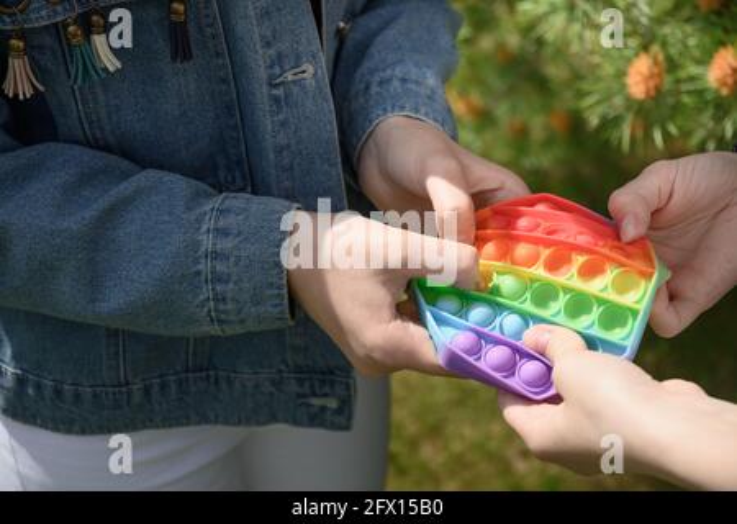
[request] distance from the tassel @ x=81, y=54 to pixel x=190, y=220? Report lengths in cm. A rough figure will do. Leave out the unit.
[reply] 10
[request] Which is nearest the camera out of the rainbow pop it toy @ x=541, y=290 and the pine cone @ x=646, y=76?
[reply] rainbow pop it toy
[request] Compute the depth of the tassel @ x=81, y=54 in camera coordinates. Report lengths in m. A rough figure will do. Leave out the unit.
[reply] 0.78
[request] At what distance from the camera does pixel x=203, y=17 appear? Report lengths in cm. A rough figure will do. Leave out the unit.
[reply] 80
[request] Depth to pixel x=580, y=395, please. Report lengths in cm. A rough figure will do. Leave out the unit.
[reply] 72
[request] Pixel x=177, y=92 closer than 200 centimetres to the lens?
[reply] yes
